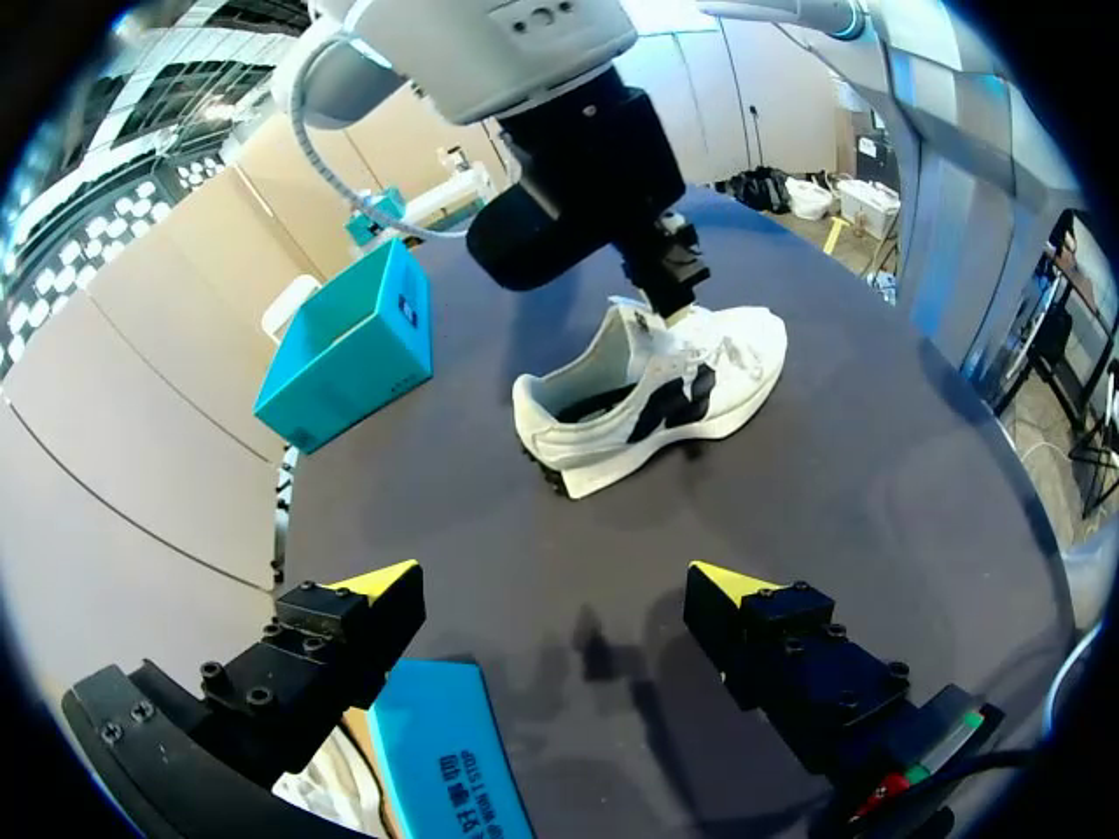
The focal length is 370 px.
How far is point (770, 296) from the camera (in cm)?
40.8
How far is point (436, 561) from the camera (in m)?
0.363
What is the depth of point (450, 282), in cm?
71.8
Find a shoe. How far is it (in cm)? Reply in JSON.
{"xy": [651, 385], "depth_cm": 28.1}
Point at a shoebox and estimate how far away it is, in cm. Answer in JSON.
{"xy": [355, 350], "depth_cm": 45.7}
